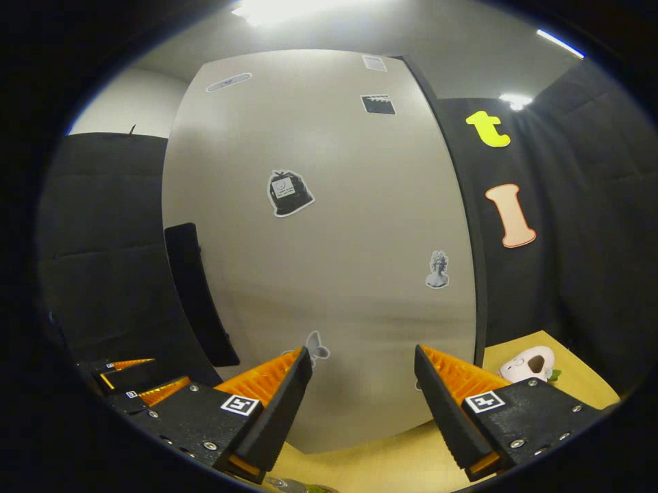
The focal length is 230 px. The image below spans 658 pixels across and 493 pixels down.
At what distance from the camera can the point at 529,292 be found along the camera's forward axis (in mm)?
561

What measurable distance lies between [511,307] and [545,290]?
187 millimetres

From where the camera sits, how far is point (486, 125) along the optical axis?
697 mm

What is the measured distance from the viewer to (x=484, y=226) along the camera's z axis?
684 mm

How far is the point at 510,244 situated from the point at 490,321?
35.1cm

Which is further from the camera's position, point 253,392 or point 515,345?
point 515,345

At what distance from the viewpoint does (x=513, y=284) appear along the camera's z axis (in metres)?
0.597

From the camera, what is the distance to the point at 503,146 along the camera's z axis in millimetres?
661

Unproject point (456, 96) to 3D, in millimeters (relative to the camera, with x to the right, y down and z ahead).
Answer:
(644, -951, 761)

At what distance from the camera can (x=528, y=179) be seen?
60.0 cm

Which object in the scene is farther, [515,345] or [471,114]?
[471,114]

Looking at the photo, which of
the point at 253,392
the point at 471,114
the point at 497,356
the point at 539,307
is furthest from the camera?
the point at 471,114

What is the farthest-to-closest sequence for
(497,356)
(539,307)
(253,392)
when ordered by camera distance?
(539,307) → (497,356) → (253,392)

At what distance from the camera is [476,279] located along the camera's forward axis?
253 mm

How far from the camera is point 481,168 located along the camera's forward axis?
709 millimetres

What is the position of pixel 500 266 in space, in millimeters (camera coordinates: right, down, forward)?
(637, 81, 633)

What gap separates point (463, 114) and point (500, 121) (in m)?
0.204

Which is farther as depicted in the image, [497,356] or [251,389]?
[497,356]

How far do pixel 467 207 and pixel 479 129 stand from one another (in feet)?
2.984

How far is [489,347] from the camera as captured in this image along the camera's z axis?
0.510 m

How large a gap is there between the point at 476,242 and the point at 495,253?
58.3 cm

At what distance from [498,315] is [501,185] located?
60.5 cm

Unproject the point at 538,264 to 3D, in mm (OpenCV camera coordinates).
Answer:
(807, 76, 557)
